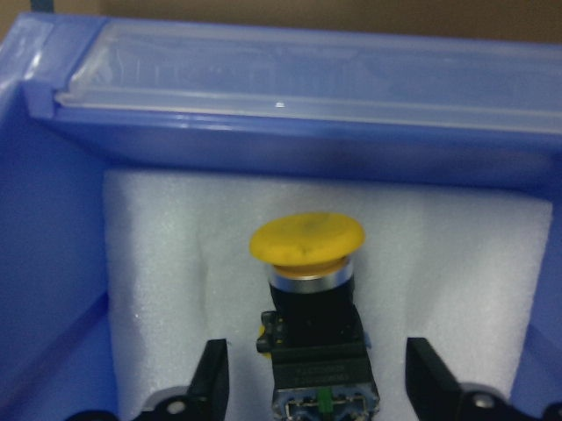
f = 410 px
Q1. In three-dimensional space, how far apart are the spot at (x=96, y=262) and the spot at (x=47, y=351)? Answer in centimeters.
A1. Approximately 3.7 cm.

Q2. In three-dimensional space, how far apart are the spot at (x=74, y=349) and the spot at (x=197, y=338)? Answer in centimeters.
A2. Approximately 4.8 cm.

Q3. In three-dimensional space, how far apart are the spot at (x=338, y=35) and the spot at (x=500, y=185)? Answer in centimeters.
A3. Approximately 8.6 cm.

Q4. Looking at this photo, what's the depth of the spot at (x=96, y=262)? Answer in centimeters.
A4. Approximately 16.5 cm.

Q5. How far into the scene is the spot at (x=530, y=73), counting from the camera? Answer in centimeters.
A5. Approximately 13.0 cm.

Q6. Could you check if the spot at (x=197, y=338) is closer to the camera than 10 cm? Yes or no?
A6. No.

